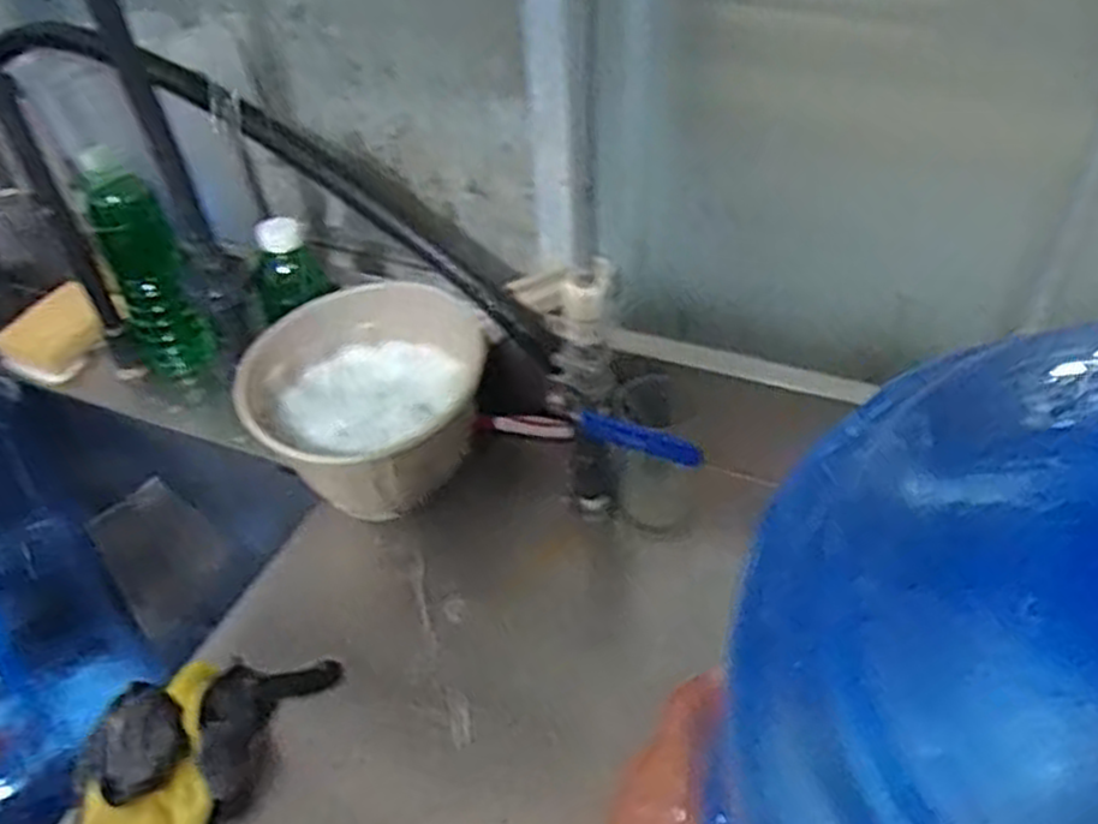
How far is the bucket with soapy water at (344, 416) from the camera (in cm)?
74.5
